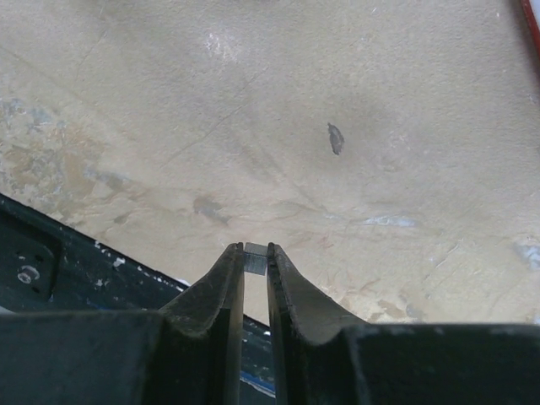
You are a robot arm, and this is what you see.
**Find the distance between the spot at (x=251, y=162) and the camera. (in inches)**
6.9 in

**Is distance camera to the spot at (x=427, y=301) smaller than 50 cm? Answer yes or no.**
yes

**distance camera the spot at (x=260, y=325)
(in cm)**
24.8 cm

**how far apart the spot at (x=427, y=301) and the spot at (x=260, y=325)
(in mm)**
107 mm

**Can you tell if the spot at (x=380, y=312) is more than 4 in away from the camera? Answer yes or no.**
yes

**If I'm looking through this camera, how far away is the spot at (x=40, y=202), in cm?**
22.2 cm

